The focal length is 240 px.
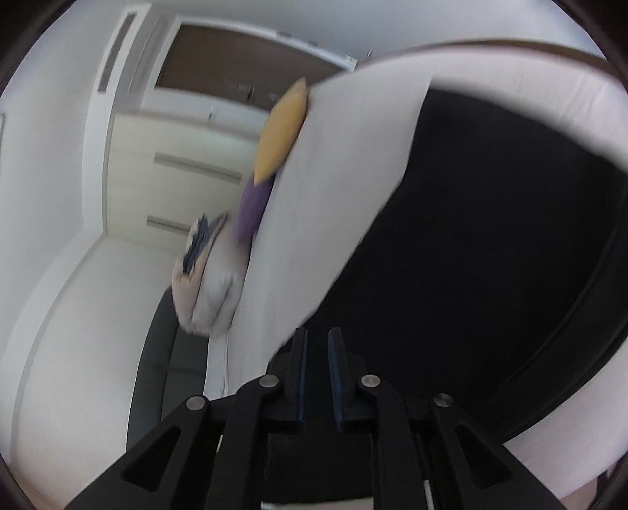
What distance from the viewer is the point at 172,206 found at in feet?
7.97

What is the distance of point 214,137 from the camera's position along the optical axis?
2114 millimetres

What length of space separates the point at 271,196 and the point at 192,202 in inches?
73.04

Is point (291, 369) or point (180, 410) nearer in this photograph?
point (180, 410)

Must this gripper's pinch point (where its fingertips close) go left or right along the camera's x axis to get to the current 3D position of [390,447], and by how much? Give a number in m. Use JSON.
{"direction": "right", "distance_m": 0.019}

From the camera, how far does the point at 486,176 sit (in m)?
0.13

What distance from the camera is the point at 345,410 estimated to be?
2.73 inches

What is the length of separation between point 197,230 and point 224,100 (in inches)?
74.68

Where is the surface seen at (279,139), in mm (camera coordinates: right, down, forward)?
(-139, -535, 865)

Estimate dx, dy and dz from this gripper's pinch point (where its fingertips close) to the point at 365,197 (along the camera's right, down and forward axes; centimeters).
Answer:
(6.7, -13.5, 17.4)

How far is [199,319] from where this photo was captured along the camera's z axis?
1.33 metres

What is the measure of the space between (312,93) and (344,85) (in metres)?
0.45

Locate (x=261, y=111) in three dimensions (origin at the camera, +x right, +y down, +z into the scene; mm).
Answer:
(-613, -1883, 2316)

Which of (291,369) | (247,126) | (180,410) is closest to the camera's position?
(180,410)

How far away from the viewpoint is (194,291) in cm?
122.6

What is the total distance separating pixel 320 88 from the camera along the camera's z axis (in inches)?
27.87

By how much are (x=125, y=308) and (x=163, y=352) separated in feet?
2.21

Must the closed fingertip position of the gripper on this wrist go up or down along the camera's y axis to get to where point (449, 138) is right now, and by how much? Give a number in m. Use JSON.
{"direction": "up", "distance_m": 0.154}

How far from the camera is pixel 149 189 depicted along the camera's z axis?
7.318ft

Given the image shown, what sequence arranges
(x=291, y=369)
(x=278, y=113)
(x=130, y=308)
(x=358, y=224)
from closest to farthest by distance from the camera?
(x=291, y=369)
(x=358, y=224)
(x=278, y=113)
(x=130, y=308)

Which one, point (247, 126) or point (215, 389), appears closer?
point (215, 389)

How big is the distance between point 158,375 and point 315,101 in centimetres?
199.5

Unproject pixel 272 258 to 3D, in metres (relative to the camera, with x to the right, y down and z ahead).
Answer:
(-0.129, -0.041, 0.739)

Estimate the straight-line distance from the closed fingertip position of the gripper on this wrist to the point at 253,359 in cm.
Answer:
63.2

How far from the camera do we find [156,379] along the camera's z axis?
1.40 metres

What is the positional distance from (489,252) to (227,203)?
2.81 m

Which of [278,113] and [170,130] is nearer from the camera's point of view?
[278,113]
